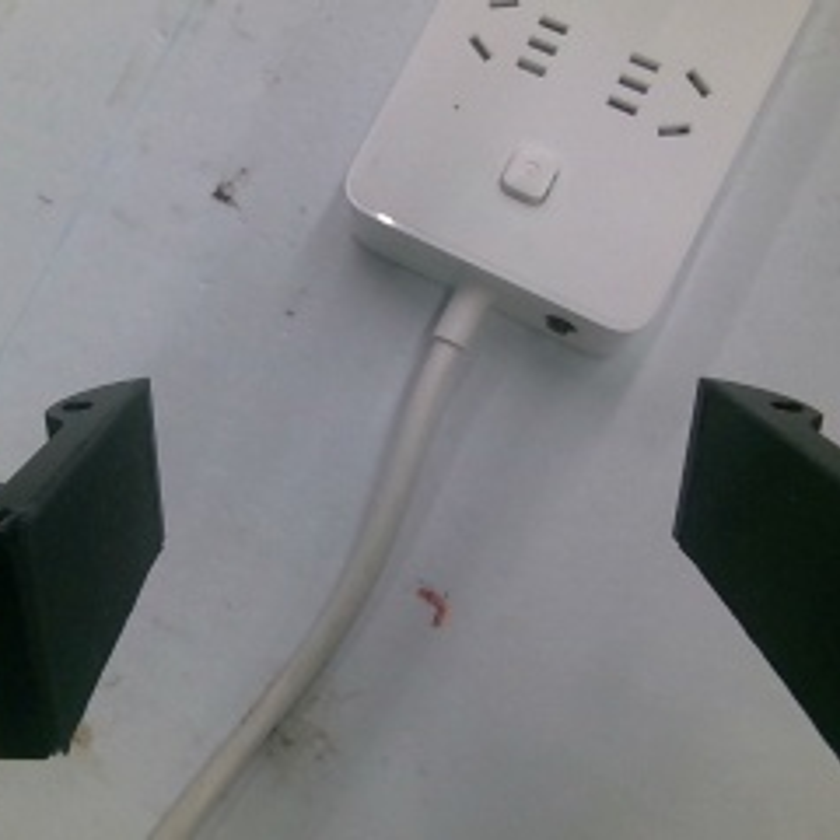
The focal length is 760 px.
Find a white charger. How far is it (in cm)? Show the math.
Location: (547, 155)
Edge pixels: (419, 44), (719, 187)
Span in pixels = √((719 − 419)² + (187 − 44)²) = 332 px
Real span ≈ 8.5 cm
Depth = focal length × real span ÷ span in pixels = 760 × 8.5 ÷ 332 = 19.5 cm
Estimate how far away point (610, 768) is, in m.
0.201
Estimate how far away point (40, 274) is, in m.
0.236
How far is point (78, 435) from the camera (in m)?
0.091
